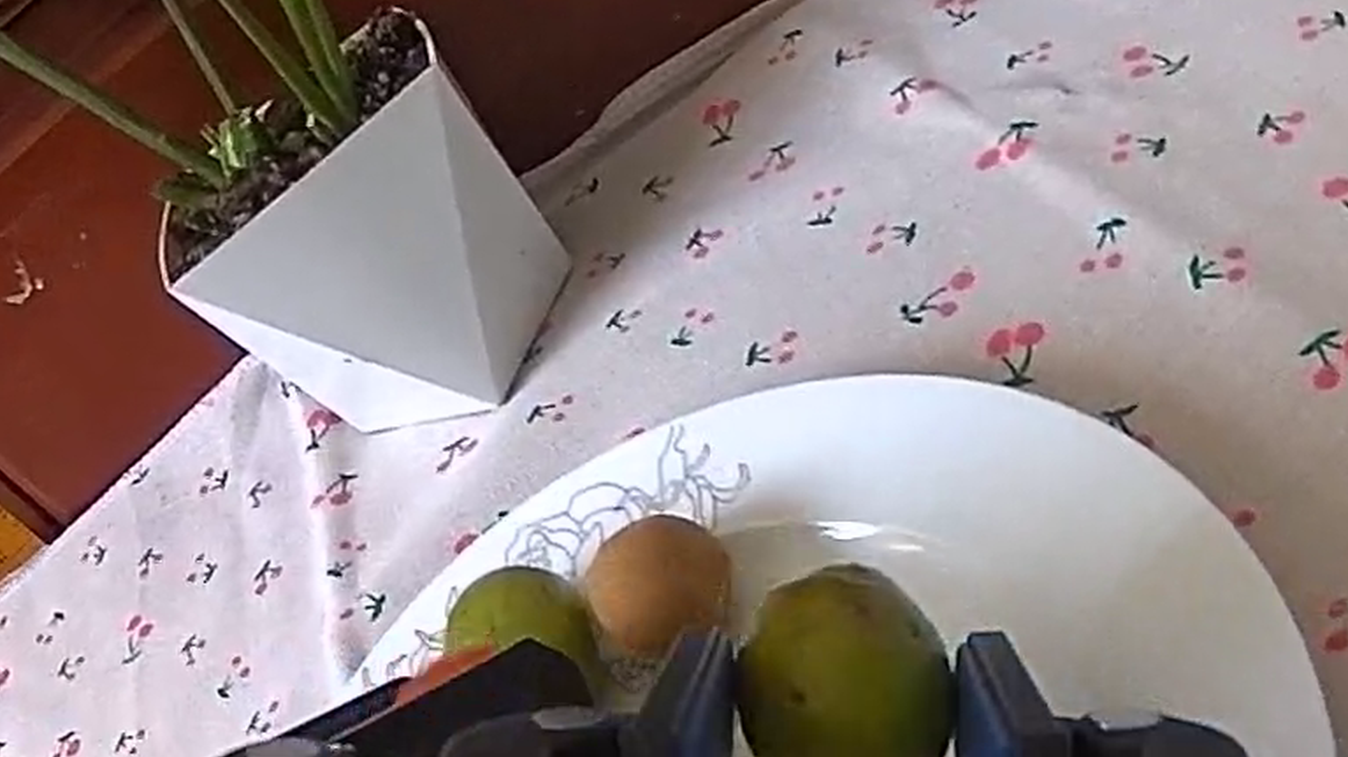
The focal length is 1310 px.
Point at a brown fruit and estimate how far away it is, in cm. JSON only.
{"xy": [659, 580], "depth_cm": 22.3}
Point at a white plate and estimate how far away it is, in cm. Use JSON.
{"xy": [1011, 517], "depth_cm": 21.9}
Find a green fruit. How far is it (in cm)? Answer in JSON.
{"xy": [846, 698], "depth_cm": 13.1}
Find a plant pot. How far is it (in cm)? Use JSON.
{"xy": [396, 278], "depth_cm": 30.7}
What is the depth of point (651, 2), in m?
0.397
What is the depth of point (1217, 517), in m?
0.194
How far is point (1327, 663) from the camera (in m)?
0.183
